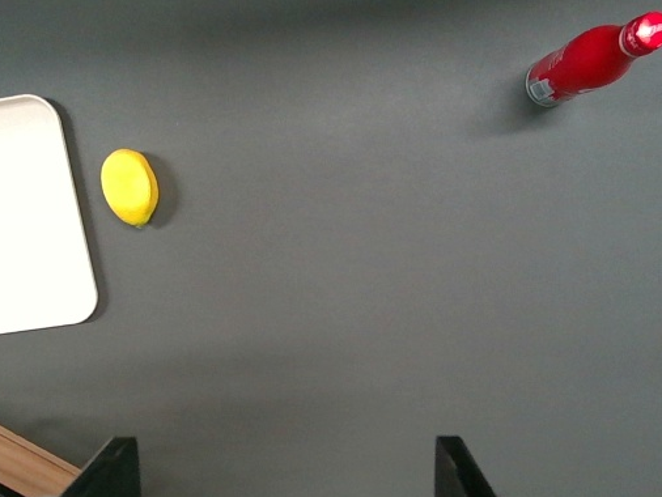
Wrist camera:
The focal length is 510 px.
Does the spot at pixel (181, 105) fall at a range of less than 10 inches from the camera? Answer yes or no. No
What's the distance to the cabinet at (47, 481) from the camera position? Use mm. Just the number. 576
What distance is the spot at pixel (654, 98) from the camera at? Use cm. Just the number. 59
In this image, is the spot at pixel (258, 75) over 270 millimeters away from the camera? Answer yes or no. Yes
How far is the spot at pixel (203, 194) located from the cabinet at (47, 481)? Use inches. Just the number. 15
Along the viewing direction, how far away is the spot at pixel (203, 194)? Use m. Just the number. 0.59
